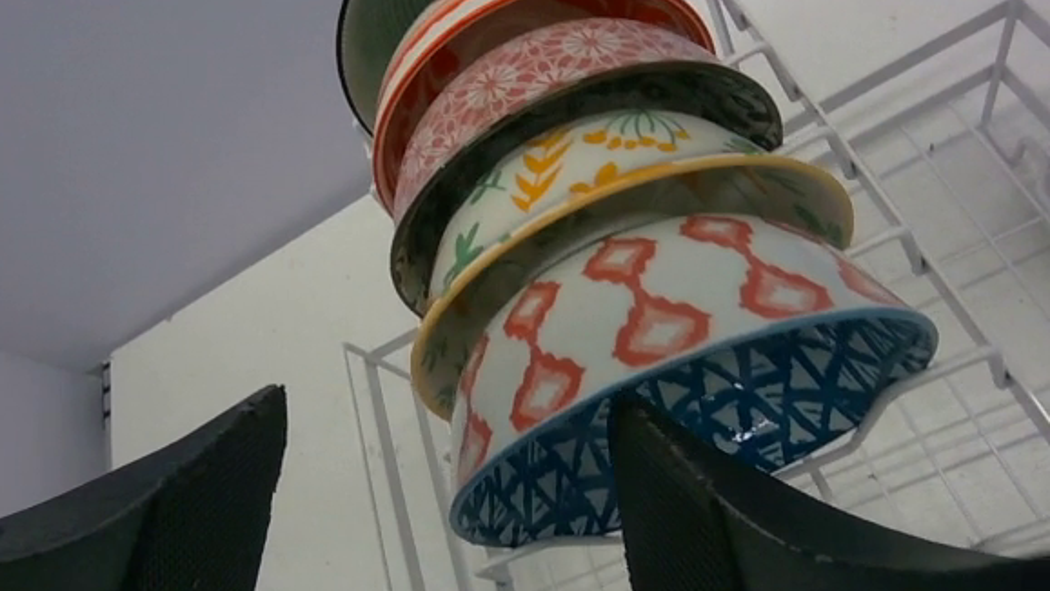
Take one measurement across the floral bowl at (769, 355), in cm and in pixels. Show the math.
Real size ≈ 8.9 cm
Opposite edges: (453, 440), (875, 284)
Apparent size = √((875 − 453)² + (440 − 284)²) = 450 px
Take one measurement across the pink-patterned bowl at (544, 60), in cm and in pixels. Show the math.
Real size ≈ 7.3 cm
Opposite edges: (403, 157), (661, 27)
Apparent size = √((661 − 403)² + (157 − 27)²) = 289 px
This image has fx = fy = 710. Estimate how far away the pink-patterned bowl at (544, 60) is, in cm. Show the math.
Distance from the camera = focal length × real size / apparent size = 710 × 7.3 / 289 = 17.9 cm
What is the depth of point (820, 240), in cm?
14.6
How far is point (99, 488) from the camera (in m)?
0.093
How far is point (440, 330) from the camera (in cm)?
16.4
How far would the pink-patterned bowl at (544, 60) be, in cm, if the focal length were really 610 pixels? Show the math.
Distance from the camera = focal length × real size / apparent size = 610 × 7.3 / 289 = 15.4 cm
